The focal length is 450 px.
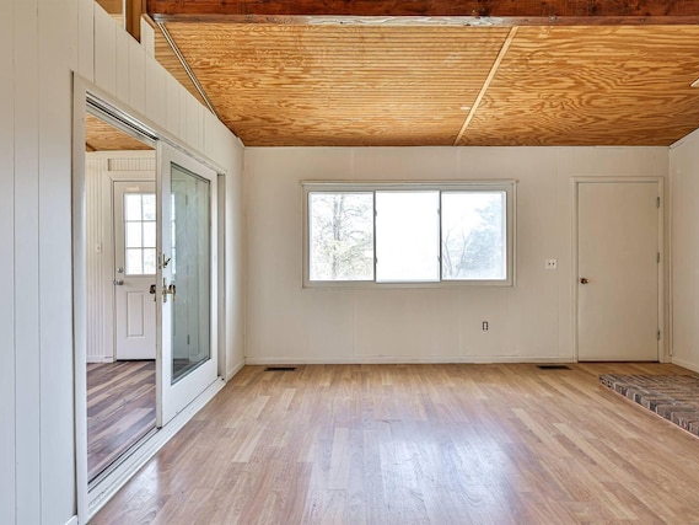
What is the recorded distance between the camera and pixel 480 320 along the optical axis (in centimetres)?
506

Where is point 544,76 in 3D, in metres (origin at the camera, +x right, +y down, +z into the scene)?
(1.58, -1.50, 3.61)

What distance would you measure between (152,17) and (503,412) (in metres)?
3.65

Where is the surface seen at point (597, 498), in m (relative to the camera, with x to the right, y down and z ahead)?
(1.23, 1.17, 2.21)

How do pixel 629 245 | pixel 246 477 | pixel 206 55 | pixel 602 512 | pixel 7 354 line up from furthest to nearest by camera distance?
1. pixel 629 245
2. pixel 206 55
3. pixel 246 477
4. pixel 602 512
5. pixel 7 354

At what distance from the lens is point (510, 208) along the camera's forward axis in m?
5.02

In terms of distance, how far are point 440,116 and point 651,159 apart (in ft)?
8.62

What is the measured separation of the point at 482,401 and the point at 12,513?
10.3 feet

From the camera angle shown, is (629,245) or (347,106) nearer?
(347,106)

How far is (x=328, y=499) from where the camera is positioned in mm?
2252

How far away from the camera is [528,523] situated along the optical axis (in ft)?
6.62

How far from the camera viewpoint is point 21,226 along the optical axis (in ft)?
5.62

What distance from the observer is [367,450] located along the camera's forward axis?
2.81 meters

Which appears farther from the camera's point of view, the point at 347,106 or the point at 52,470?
the point at 347,106

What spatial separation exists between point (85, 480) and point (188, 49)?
282 centimetres

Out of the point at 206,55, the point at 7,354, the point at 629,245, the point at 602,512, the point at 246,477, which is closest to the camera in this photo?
the point at 7,354

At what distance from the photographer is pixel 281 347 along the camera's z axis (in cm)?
513

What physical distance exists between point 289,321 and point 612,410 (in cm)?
323

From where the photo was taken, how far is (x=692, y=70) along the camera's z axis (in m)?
3.53

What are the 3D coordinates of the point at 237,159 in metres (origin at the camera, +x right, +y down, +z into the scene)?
(-1.19, -1.10, 4.87)

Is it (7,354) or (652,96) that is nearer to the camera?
(7,354)

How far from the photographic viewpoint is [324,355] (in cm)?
512

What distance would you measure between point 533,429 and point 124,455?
2.63 meters
